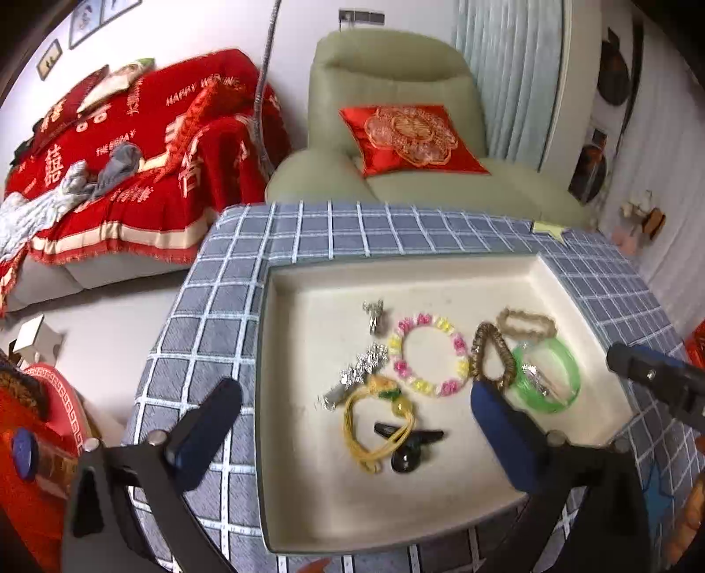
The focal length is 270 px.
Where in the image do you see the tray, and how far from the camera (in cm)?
[441, 525], 11.9 cm

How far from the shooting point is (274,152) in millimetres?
1031

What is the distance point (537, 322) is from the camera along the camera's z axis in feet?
0.704

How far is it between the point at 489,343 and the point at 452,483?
122 mm

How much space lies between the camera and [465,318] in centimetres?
23.1

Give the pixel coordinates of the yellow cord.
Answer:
[375, 423]

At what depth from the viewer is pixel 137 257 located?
74.2cm

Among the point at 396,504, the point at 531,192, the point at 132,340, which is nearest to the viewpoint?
the point at 396,504

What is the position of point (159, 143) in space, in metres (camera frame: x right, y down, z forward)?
(-0.961, -0.771, 0.900)

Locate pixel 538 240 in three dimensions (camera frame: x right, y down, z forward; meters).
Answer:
(0.283, -0.094, 0.346)

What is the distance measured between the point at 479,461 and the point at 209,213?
839 mm

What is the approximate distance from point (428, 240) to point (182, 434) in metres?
0.315

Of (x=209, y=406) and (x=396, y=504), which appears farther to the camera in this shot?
(x=396, y=504)

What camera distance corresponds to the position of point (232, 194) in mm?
679

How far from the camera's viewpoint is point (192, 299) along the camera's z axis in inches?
9.10

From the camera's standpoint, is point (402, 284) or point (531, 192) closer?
point (402, 284)

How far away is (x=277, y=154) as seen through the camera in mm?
1068

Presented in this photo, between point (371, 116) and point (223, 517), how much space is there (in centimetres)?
102.2

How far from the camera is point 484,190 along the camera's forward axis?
0.649m
